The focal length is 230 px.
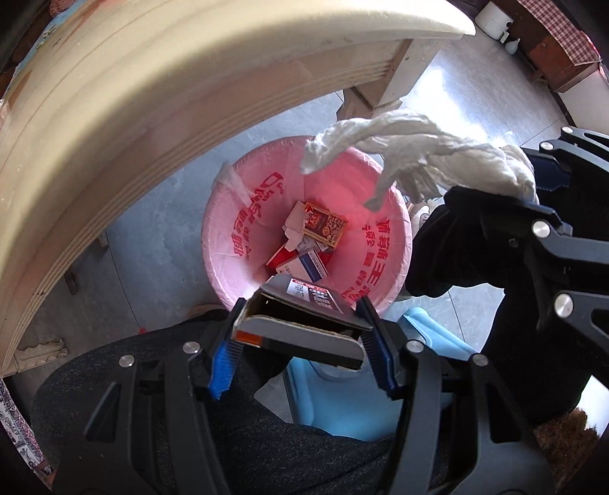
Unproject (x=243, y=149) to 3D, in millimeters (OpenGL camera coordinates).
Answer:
(-160, 246, -558)

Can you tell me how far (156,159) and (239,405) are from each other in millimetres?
238

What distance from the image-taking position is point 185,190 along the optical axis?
1.769 ft

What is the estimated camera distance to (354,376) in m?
0.33

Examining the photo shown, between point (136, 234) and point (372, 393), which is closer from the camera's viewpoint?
point (372, 393)

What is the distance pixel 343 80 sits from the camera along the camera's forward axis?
7.42 inches

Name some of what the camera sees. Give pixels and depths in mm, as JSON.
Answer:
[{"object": "tissue", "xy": [418, 149], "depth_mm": 66}, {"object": "round pink bin", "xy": [243, 228], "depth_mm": 382}, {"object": "pale blue stool", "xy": [342, 396], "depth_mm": 290}, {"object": "grey cardboard box", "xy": [300, 327], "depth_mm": 77}]

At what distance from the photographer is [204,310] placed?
48.7 centimetres

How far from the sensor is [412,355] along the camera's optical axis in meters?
0.07

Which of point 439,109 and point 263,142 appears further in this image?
point 439,109

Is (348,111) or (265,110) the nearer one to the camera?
(265,110)

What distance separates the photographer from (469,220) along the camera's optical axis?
0.09 metres

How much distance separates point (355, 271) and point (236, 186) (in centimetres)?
23.9

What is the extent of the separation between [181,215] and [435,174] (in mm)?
587

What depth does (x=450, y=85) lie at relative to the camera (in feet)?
2.10

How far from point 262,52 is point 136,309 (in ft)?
2.17

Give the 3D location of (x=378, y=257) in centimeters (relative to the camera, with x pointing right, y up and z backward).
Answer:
(11.2, -1.9, -34.2)

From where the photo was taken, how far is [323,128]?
57.9 centimetres
